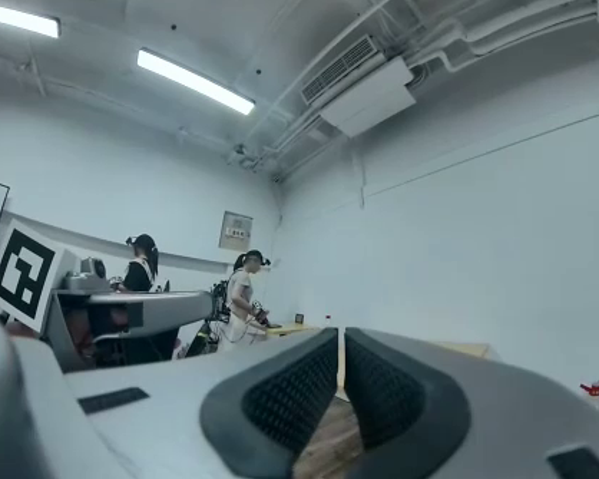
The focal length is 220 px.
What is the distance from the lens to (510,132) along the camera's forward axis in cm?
107.7

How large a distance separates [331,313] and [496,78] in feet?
9.799

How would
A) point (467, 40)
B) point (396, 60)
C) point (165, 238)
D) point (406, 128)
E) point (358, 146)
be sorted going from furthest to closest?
point (165, 238)
point (358, 146)
point (406, 128)
point (396, 60)
point (467, 40)

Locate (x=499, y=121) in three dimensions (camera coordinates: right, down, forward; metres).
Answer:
(1.620, -0.966, 1.162)

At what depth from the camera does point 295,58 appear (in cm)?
197.6

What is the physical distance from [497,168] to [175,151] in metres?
3.960

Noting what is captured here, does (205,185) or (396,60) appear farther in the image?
(205,185)

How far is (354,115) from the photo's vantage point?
2.018 metres

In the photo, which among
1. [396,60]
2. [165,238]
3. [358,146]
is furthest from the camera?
[165,238]

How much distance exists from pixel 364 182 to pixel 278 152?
1523 millimetres

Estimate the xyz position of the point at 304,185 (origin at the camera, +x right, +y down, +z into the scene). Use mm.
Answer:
(68, -855, 3398)

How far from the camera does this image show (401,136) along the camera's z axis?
2.013 meters

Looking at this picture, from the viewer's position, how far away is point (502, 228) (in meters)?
1.126

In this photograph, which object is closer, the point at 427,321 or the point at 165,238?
the point at 427,321

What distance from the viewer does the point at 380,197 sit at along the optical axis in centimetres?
212.2

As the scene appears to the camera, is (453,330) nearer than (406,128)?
Yes

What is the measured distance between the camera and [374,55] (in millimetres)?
1376

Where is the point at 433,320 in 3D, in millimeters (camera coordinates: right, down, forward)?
(1027, 666, 1465)

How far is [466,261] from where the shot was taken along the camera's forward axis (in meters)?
1.324

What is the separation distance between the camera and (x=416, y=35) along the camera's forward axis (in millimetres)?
1251

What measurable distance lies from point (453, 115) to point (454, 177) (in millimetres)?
679

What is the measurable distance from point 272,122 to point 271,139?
0.360 metres

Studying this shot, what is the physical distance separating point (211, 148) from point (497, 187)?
378.4cm
